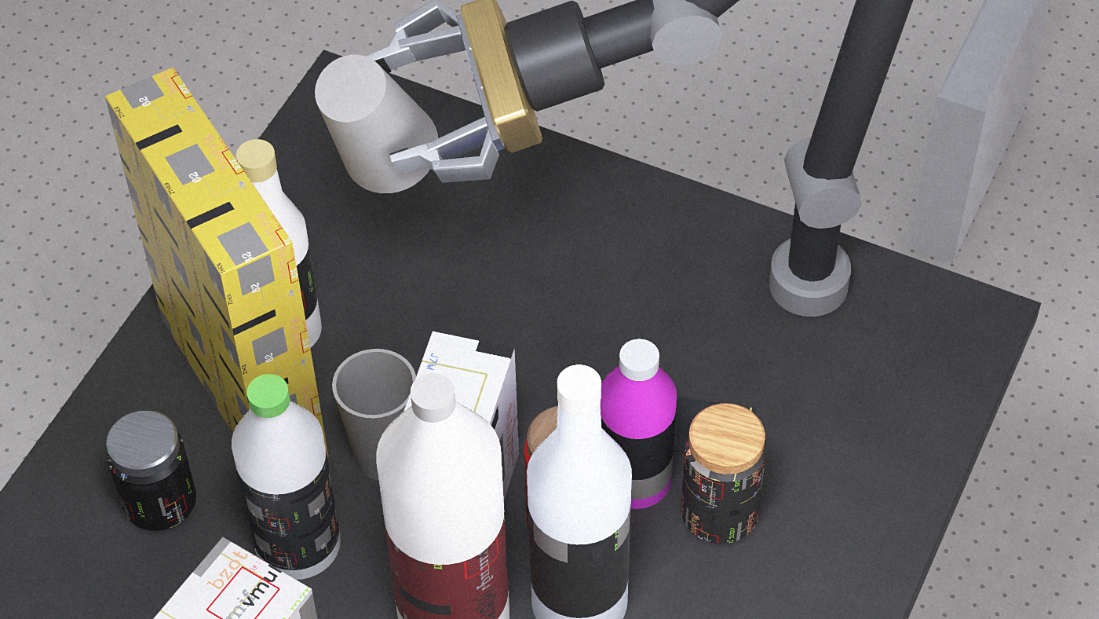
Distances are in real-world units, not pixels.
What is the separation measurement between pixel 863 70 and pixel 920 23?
1.780 m

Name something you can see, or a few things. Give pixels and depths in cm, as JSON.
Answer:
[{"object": "box", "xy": [212, 249], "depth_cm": 159.9}]

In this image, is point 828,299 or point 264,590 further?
point 828,299

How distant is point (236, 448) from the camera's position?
1.653 m

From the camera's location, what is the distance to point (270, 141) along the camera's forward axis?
2041 mm

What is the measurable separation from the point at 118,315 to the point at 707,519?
154.2 cm

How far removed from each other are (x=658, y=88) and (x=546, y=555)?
1.788 metres

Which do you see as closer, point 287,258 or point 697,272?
point 287,258

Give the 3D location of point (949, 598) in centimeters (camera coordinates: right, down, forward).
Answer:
(50.9, 36.7, 281.6)

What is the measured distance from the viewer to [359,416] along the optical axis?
1.729 m

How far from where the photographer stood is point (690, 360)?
6.193 feet

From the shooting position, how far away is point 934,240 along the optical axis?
311.3 centimetres

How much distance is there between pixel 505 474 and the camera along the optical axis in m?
1.786

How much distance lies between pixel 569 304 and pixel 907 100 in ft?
4.996

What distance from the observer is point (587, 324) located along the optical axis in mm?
1912

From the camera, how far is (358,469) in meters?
1.826

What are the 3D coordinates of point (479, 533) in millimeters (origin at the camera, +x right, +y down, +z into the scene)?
(-50, 160, 1577)
